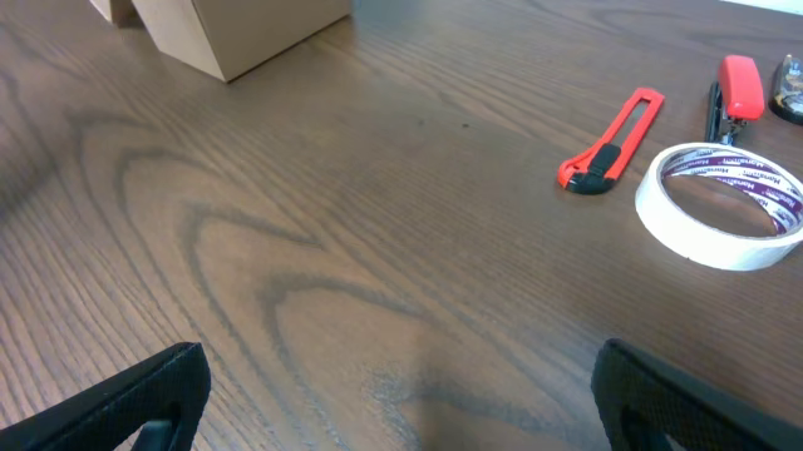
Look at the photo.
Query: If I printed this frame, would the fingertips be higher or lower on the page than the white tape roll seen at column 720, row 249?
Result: The fingertips are lower in the frame.
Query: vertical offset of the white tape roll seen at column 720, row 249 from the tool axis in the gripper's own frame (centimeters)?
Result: Shift 3.9 centimetres down.
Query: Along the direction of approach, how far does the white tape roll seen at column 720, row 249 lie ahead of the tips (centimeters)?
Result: 13.5 centimetres more.
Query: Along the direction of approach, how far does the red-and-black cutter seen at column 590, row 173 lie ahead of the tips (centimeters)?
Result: 20.2 centimetres more.
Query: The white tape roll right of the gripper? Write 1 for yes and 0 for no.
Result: 1
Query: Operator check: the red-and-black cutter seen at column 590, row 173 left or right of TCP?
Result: It's right for the red-and-black cutter seen at column 590, row 173.
